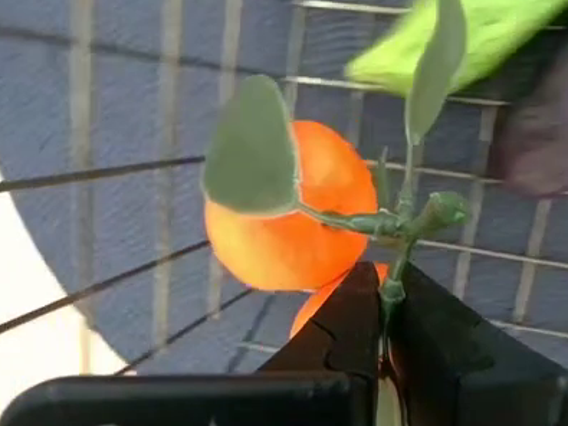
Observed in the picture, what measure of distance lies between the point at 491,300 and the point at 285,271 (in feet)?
0.339

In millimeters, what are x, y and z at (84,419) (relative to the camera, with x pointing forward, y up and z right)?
(39, -16, -16)

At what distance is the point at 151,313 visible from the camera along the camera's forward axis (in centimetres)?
22.5

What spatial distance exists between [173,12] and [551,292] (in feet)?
0.620

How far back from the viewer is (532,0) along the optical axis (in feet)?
0.405

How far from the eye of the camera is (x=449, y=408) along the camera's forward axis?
6.0 cm

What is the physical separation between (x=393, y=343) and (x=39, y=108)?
0.194 metres

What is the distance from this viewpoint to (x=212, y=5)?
18.6 centimetres

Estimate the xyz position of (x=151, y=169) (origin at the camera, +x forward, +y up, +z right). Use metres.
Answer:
(0.208, 0.019, -0.056)

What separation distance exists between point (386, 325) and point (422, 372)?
1.7 centimetres

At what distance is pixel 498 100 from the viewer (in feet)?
0.539

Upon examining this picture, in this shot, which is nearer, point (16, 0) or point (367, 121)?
point (367, 121)

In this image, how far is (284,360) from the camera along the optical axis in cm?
6.4

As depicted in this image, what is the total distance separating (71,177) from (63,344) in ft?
0.285

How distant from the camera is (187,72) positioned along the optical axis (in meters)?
0.195

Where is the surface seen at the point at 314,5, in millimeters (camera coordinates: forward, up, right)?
(176, 80, 12)

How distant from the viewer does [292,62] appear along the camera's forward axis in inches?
7.22

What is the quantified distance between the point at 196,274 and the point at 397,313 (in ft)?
0.469

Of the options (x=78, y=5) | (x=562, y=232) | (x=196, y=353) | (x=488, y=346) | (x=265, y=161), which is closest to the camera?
(x=488, y=346)

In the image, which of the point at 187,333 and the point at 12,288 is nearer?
the point at 187,333

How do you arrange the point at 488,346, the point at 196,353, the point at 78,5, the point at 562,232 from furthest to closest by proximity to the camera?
the point at 196,353
the point at 78,5
the point at 562,232
the point at 488,346

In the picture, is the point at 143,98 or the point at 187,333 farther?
the point at 187,333

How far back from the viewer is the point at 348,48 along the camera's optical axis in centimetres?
17.7
